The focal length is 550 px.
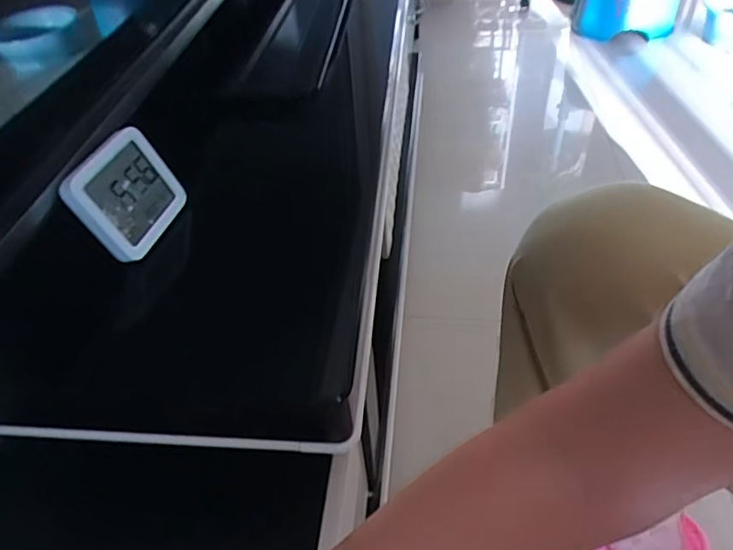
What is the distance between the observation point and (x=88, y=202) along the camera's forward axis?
14.26 inches

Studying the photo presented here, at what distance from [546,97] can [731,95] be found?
75.4cm

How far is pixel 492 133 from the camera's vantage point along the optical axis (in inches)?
81.44

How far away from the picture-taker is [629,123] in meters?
1.56

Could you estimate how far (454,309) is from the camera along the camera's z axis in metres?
0.90

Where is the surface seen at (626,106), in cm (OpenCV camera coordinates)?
(71.5, -46.4, 151.7)

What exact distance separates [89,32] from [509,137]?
1426mm

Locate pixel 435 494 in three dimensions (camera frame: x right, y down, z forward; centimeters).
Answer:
(3.9, 12.4, 31.2)

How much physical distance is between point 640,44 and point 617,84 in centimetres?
13.6

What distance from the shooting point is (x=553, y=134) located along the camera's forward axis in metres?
2.23

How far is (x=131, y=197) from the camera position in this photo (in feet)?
1.29

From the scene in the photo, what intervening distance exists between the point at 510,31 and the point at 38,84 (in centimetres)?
153.6

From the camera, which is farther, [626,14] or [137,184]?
[626,14]

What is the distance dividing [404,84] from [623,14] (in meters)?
0.73

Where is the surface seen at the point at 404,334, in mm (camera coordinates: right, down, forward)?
(63, 99, 921)

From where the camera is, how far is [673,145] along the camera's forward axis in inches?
58.21

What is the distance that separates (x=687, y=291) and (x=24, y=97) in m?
1.98

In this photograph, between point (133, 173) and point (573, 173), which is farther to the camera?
point (573, 173)

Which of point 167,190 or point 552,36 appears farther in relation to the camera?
point 552,36

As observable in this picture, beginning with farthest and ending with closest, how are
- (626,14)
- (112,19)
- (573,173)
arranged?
1. (573,173)
2. (112,19)
3. (626,14)

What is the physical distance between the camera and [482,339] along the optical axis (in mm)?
911

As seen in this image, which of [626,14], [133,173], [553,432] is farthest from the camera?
[626,14]

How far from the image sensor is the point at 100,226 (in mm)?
370
